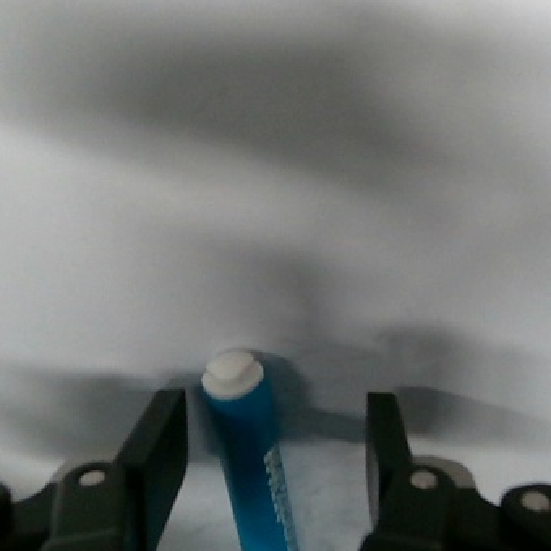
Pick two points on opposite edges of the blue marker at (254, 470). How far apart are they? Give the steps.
Actual size ≈ 1.4 cm
Endpoints: (225, 478), (280, 464)
Size in pixels = √((280 − 225)² + (478 − 464)²) = 57 px
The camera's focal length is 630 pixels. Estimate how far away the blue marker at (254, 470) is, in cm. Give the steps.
Distance from the camera = focal length × actual size / size in pixels = 630 × 1.4 / 57 = 15.5 cm
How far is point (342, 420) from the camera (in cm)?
16.7
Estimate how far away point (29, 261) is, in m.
0.152
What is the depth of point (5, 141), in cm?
14.3
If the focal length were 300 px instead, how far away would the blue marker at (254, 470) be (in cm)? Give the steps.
Distance from the camera = focal length × actual size / size in pixels = 300 × 1.4 / 57 = 7.4 cm
